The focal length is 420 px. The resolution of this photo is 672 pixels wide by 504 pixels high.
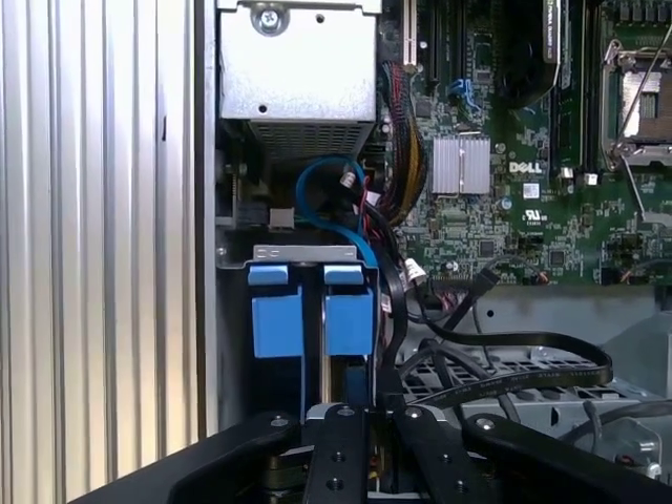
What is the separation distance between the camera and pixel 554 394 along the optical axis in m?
0.25

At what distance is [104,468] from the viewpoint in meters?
0.32

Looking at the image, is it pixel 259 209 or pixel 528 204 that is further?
pixel 528 204

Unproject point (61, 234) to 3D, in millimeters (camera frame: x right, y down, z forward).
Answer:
(-211, -17, 314)

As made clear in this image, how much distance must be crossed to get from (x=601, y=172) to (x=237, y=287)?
28.3 cm

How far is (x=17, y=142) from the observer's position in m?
0.31

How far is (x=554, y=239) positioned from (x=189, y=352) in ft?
0.98

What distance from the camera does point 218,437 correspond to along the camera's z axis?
10.1 centimetres

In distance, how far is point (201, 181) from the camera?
16.0 cm

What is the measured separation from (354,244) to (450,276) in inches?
4.89

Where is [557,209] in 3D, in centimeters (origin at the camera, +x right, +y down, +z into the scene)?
(17.2, -3.7, 32.2)

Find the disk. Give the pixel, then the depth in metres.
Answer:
(349, 316), 0.177 metres

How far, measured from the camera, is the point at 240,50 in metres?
0.16

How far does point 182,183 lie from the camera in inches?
12.67

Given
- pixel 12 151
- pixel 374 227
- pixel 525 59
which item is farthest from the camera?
pixel 12 151

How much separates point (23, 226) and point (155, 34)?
7.03 inches

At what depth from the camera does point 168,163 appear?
12.63 inches

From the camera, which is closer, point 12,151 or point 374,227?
point 374,227
